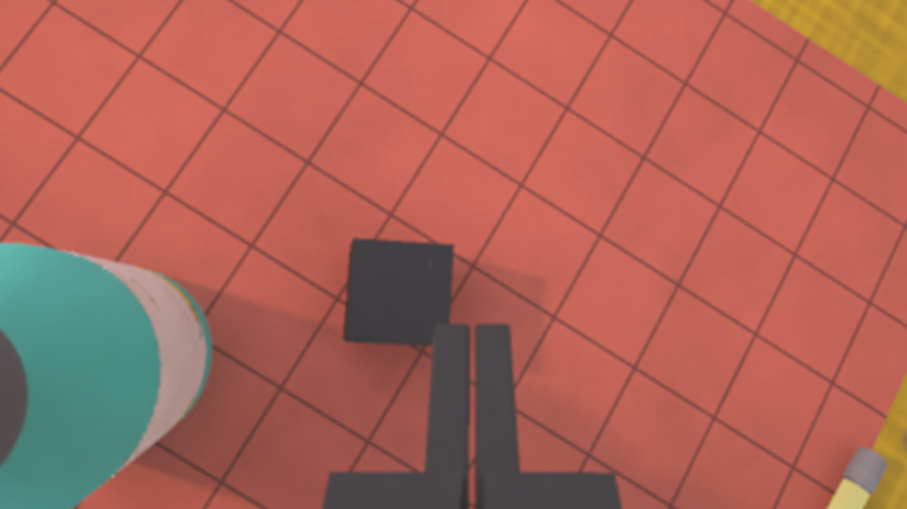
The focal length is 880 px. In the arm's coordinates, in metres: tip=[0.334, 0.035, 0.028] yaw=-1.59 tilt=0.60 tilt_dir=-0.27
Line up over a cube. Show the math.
Cube: at (396, 291)
Where the gripper would land if it went straight down: (407, 343)
Error right in the image ≈ -0.003 m
Error up in the image ≈ 0.015 m
Image right, in the arm's axes = (cos(yaw), sin(yaw)) = (cos(-1.59), sin(-1.59)) = (-0.019, -1.000)
Image up, in the arm's axes = (-sin(yaw), cos(yaw)) = (1.000, -0.019)
Move = error right × image right + error up × image up = -0.003 × (-0.019, -1.000) + 0.015 × (1.000, -0.019) = (0.015, 0.003) m
Goal = tip + move = (0.334, 0.035) + (0.015, 0.003) = (0.349, 0.038) m
Length of the move = √(0.015² + 0.003²) = 0.015 m
Already lined up (within 0.02 m)? 0.015 < 0.02, so yes
